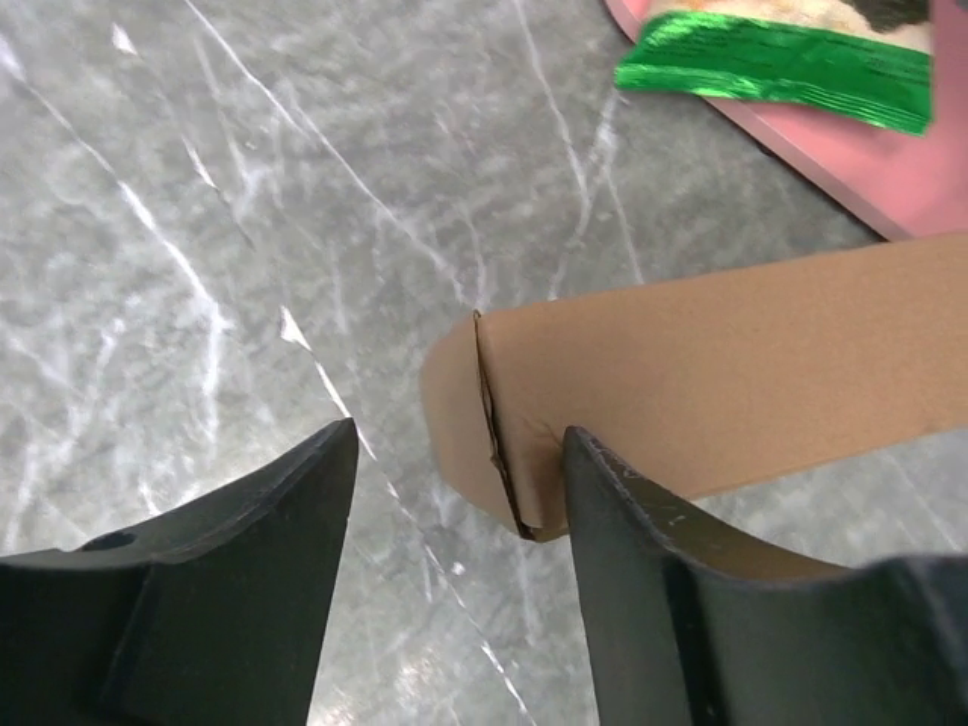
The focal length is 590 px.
> What is the distance between the camera and the green packet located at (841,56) in inches? Number only.
13
> Is the green packet on the gripper's right or left side?
right
> The cardboard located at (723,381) closer than 1 inch to the fingertips? Return a boolean.
false
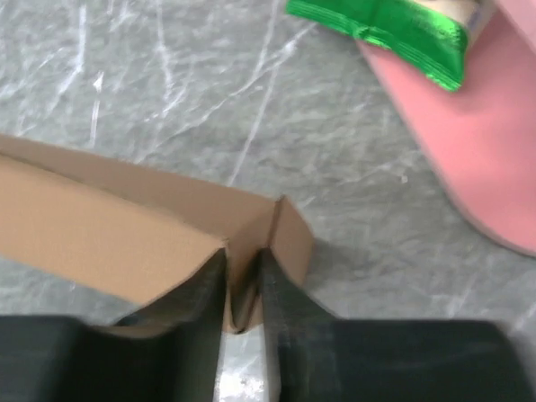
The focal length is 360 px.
> What is the distance between the camera and the green packet in inches? Number only.
10
> Is the green packet on the gripper's right or left side?
right
> The cardboard located at (125,229) closer than 1 inch to the fingertips? Return a boolean.
false
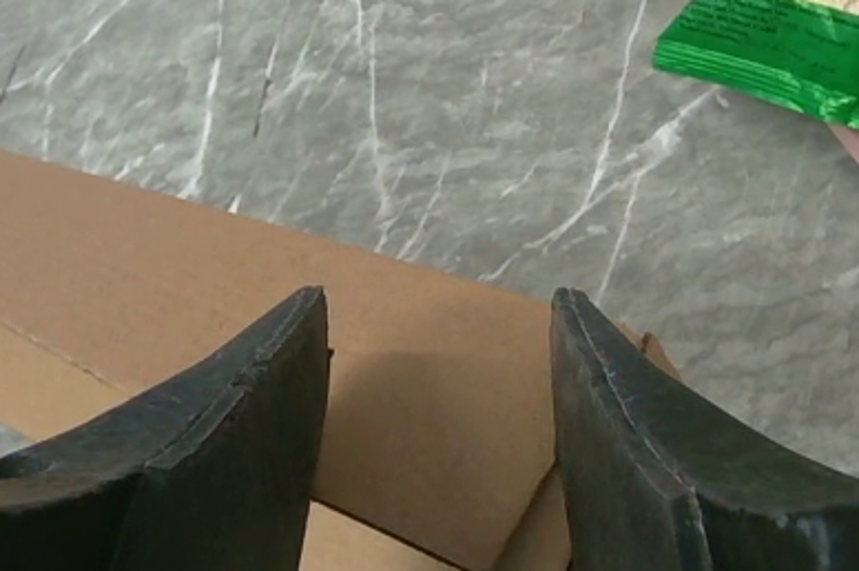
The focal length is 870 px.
> What is the distance between the camera and the box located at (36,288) in inches? Number only.
7
> Is the box on the gripper's right or left side?
left
